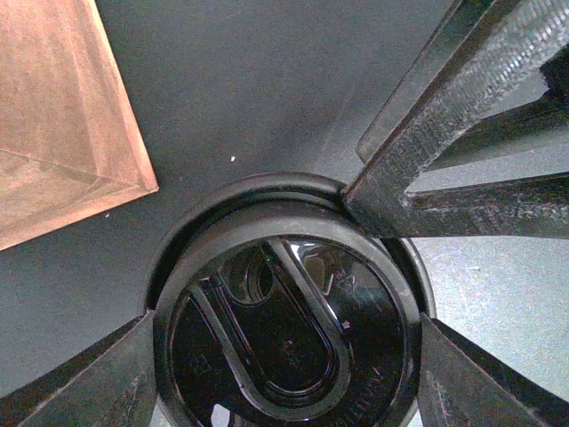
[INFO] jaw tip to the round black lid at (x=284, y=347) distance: 3 millimeters
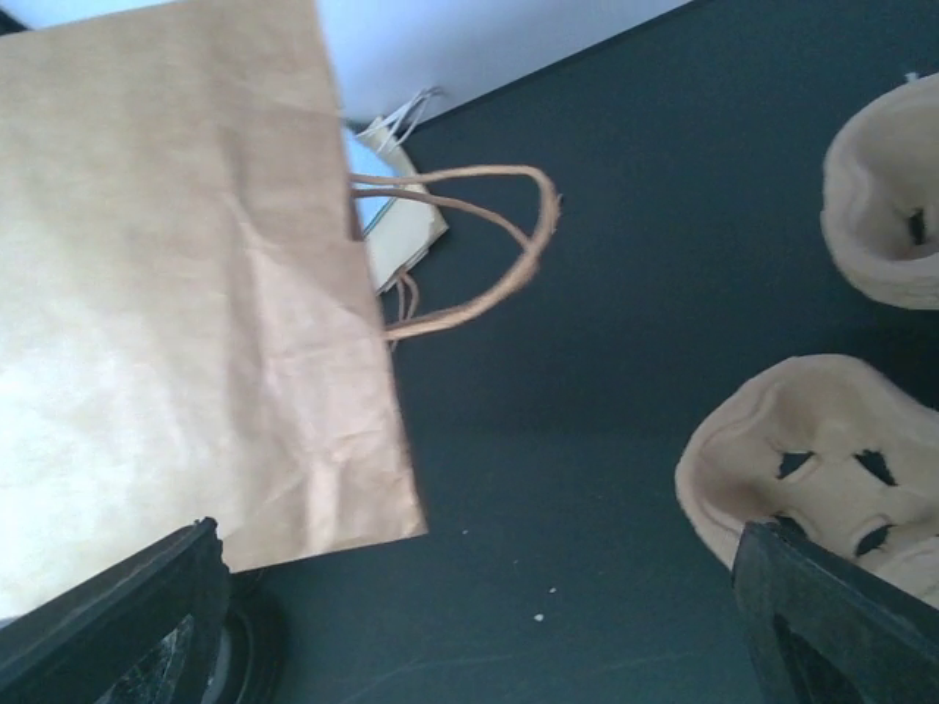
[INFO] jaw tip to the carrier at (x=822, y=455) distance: 254 millimeters
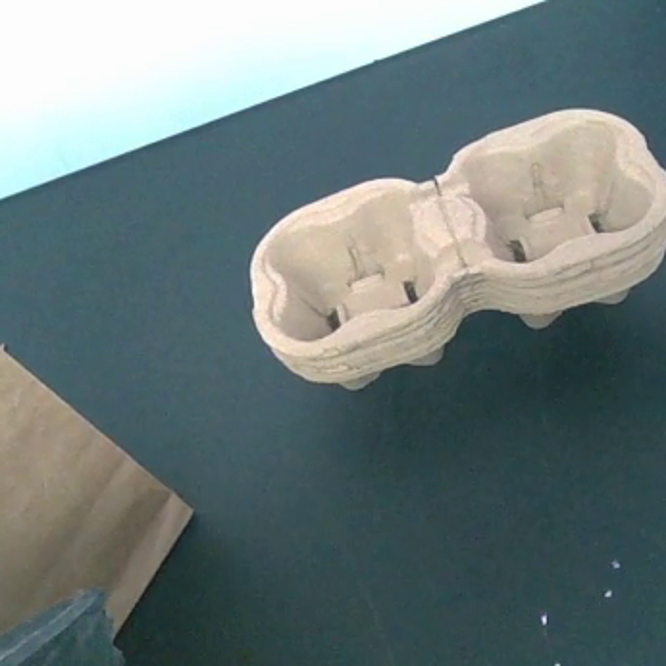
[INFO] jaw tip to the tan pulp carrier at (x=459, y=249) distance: 294 millimeters
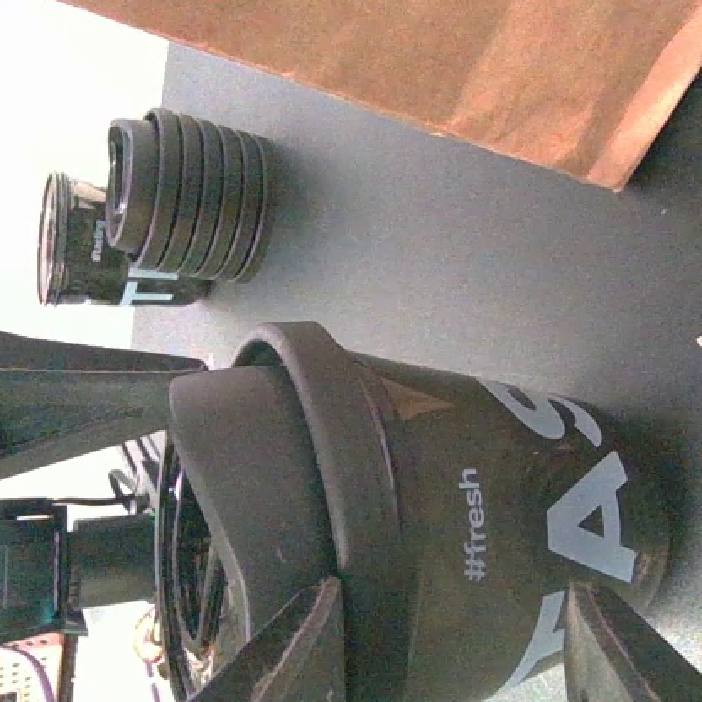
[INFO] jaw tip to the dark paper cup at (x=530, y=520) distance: 29 millimeters
